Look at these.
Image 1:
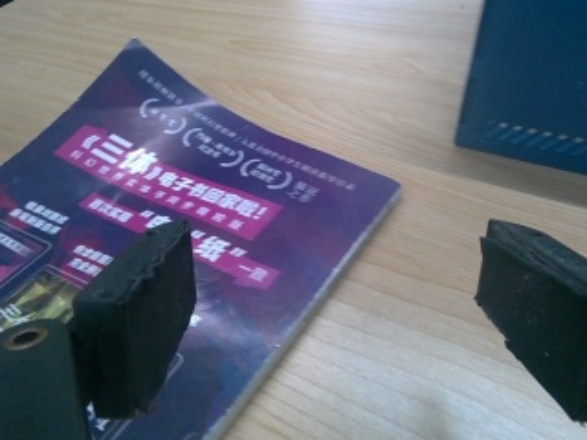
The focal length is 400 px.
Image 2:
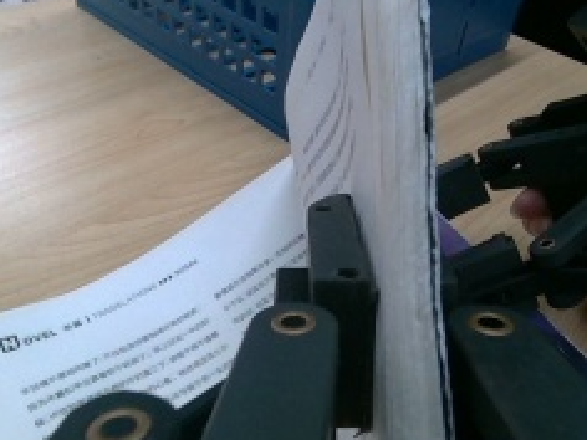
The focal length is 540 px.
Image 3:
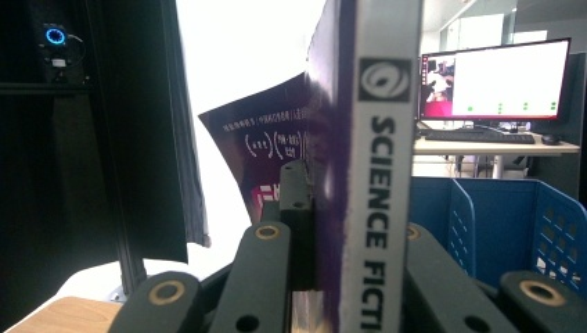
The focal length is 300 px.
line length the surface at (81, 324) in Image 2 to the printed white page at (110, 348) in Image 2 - 2 centimetres.
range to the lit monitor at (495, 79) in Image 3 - 149 centimetres.
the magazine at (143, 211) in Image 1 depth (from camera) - 20 centimetres.
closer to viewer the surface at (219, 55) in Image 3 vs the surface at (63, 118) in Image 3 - The surface at (63, 118) in Image 3.
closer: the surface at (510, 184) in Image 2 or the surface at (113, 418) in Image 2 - The surface at (113, 418) in Image 2.
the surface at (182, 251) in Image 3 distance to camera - 152 centimetres.
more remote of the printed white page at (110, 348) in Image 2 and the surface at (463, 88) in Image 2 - The surface at (463, 88) in Image 2.
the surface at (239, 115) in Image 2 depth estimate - 35 centimetres.
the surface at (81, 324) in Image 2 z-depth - 22 centimetres.
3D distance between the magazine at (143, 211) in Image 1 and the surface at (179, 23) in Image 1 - 24 centimetres.
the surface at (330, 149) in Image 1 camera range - 23 centimetres.
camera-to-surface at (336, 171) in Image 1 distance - 20 centimetres.
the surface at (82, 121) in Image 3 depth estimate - 136 centimetres.
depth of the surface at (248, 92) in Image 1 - 27 centimetres.
